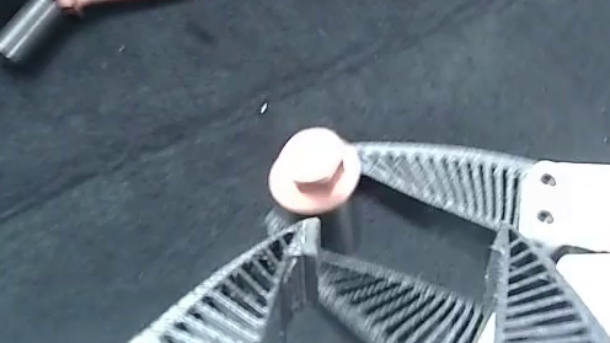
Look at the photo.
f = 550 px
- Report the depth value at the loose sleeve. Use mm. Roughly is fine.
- 274mm
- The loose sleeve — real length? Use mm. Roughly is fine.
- 38mm
